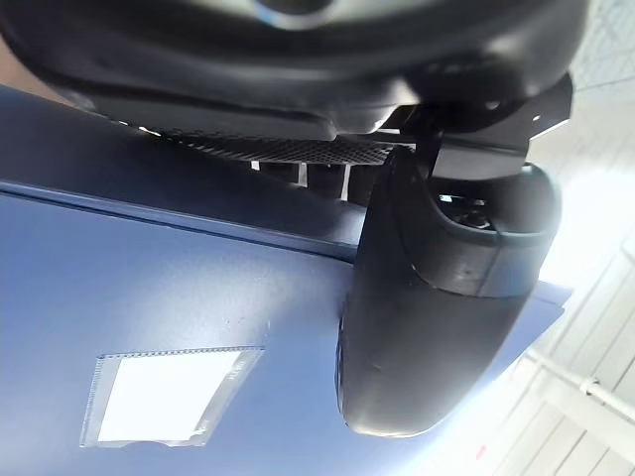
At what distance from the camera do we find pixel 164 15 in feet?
0.123

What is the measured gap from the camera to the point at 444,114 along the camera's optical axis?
0.054 metres

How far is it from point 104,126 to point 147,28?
0.203 feet

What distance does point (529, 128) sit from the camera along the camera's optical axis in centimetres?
5.4

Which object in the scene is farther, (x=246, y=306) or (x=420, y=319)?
(x=246, y=306)

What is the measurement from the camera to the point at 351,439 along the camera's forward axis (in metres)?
0.166

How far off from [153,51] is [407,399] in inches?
3.53

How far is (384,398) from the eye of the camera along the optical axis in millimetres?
81

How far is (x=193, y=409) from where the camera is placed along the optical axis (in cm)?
12.2

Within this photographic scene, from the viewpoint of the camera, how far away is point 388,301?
6.4cm

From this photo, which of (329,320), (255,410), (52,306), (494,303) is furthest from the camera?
(255,410)

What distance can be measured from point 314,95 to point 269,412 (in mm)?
134

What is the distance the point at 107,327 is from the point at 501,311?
4.23 inches

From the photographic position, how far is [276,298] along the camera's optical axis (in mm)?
97

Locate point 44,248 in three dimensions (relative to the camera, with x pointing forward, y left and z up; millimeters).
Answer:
(73, 70, 1)

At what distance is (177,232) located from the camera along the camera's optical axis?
7.7 centimetres

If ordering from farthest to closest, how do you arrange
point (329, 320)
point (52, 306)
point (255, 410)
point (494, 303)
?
point (255, 410), point (329, 320), point (52, 306), point (494, 303)

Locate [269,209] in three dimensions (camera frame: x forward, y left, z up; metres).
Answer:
(0.090, 0.018, 0.013)

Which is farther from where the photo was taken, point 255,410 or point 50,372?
point 255,410

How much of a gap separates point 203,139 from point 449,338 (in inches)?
3.24

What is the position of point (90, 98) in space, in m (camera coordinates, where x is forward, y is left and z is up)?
(0.050, 0.040, 0.026)

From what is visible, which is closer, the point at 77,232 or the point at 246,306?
the point at 77,232

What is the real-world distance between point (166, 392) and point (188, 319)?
0.130 ft
